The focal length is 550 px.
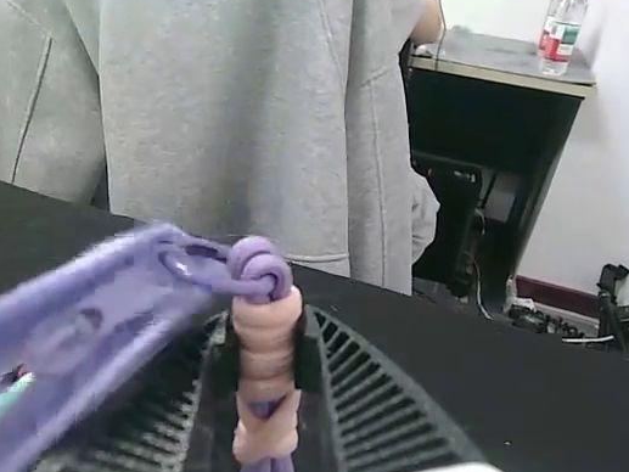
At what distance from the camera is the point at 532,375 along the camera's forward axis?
1.078ft

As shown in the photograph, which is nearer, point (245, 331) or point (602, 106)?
point (245, 331)

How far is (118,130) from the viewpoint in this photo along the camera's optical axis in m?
0.49

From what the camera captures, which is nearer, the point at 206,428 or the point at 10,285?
the point at 206,428

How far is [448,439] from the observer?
0.09 metres

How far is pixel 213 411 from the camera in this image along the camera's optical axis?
4.02 inches

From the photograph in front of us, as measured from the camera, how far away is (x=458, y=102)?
1449mm

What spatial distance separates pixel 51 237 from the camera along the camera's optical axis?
0.39 meters

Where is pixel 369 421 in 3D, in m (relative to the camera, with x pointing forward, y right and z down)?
(0.095, 0.009, 0.032)

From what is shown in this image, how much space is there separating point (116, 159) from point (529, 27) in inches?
52.25

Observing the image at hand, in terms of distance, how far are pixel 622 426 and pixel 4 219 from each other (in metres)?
0.42

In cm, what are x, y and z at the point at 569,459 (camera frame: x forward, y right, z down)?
(28.2, 12.9, 11.3)

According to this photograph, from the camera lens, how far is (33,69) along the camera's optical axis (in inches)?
20.43

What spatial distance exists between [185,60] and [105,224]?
0.16m

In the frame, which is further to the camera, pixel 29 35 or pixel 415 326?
pixel 29 35

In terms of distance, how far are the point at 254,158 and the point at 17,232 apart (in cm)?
20.4

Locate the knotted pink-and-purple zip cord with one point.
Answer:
[262, 358]

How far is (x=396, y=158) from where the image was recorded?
19.60 inches
